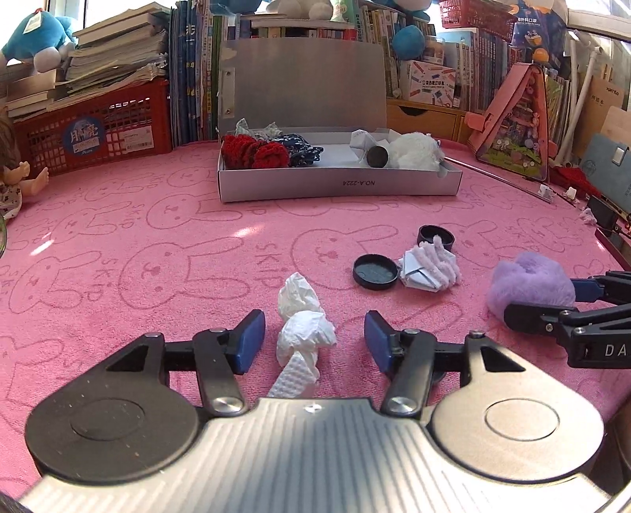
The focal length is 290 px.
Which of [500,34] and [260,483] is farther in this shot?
[500,34]

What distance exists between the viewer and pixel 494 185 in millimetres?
417

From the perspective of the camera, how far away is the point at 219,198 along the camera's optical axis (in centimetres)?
31.0

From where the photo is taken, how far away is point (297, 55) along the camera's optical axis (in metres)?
0.469

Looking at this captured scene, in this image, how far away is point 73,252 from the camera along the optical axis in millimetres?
215

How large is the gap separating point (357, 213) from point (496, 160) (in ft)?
1.403

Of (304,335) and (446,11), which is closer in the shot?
(304,335)

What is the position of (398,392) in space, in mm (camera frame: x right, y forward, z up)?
(21, 65, -36)

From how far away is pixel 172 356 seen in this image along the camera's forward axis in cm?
8.9

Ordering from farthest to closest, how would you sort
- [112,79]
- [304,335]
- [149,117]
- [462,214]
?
[149,117] → [112,79] → [462,214] → [304,335]

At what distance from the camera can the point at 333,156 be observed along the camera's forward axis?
0.444 m

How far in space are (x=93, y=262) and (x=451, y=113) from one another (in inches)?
27.79

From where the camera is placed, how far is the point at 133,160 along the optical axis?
45.6 centimetres

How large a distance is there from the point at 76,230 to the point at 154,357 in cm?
27.8

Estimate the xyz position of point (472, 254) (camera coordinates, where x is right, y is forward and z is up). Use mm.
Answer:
(145, 244, -6)

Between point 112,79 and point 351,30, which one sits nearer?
point 112,79

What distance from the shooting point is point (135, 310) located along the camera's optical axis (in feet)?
0.557

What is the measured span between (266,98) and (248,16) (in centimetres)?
18.5

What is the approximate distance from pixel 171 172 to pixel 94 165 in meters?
0.236

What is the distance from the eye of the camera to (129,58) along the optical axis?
0.355 metres

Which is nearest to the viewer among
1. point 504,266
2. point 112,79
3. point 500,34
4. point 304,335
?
point 304,335

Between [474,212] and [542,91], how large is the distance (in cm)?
37.9

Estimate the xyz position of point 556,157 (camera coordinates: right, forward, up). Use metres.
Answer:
(0.692, 0.605, 0.260)
